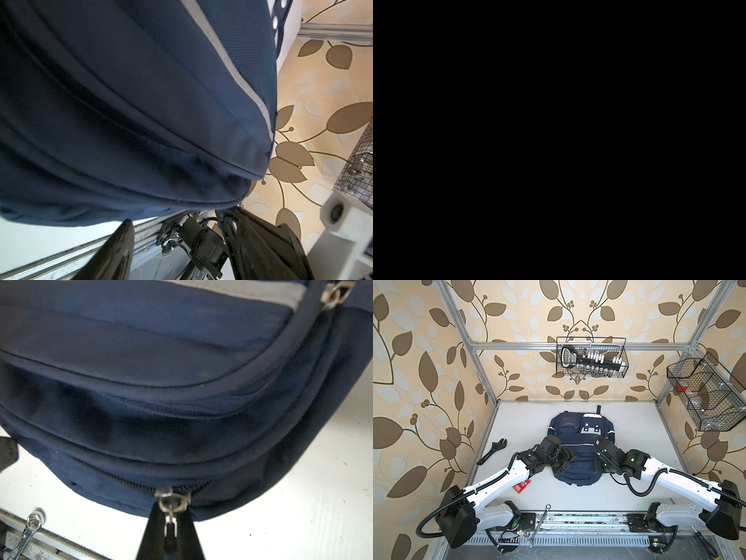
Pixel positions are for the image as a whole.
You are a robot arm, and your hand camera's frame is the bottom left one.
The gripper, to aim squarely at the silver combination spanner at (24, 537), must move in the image down.
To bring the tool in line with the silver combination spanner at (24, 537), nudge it left.
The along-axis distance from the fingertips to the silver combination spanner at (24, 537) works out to eleven centimetres.
